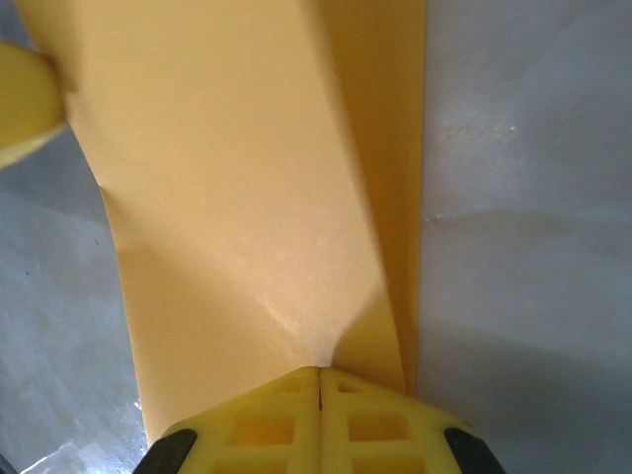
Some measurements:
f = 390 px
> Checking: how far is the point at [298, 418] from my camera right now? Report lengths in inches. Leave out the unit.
2.7
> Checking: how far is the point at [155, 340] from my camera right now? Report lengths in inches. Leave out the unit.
5.0
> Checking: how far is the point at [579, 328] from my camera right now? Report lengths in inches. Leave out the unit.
2.4
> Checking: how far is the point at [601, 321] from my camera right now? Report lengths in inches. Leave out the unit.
2.3
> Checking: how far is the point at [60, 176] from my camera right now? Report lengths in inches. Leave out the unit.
5.4
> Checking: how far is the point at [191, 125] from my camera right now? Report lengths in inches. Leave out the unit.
3.6
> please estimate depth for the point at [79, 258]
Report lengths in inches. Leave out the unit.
5.7
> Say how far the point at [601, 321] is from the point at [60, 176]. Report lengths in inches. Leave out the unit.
6.3
